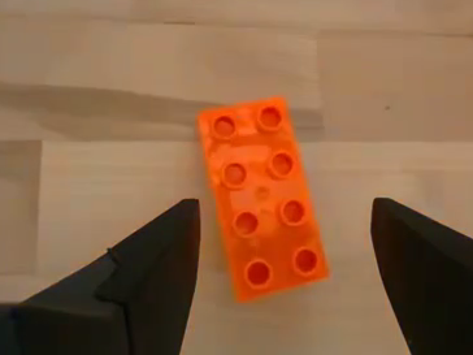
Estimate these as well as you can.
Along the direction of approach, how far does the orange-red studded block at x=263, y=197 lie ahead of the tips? Approximately 3.3 cm
